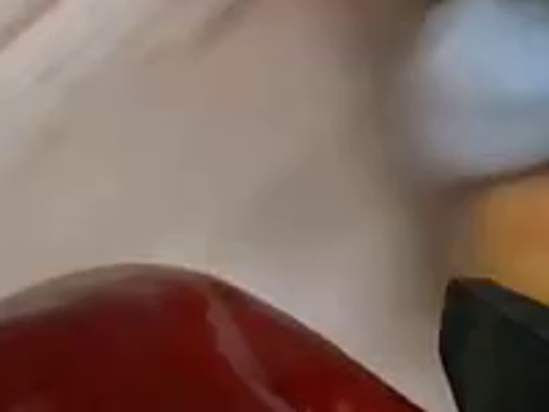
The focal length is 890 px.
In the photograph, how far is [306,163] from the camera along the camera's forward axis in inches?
11.72

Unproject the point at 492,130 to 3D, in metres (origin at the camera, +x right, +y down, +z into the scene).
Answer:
(0.058, -0.021, 0.261)

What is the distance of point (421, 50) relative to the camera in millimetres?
278

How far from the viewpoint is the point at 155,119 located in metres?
0.284

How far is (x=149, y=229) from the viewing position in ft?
0.903

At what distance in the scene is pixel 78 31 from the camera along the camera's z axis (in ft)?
0.925

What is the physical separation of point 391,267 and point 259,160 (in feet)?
0.176

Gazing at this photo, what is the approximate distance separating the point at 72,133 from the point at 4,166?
24mm

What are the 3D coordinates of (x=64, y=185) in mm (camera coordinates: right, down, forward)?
(-65, -6, 269)

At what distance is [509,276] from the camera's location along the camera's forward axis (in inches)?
10.37

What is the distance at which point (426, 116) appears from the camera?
10.92 inches

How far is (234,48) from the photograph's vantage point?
29.9cm

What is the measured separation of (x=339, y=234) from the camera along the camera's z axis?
29.6cm

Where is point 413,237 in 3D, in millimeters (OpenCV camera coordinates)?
(42, 10, 303)
